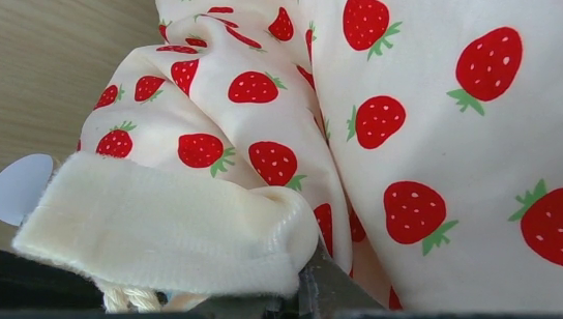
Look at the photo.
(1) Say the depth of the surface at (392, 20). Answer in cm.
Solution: Somewhere near 13.5 cm.
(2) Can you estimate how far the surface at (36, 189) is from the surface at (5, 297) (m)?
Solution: ~0.113 m
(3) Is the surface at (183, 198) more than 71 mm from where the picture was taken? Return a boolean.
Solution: True
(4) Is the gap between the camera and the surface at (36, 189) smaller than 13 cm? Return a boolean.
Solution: False
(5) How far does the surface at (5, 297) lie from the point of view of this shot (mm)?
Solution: About 183 mm.
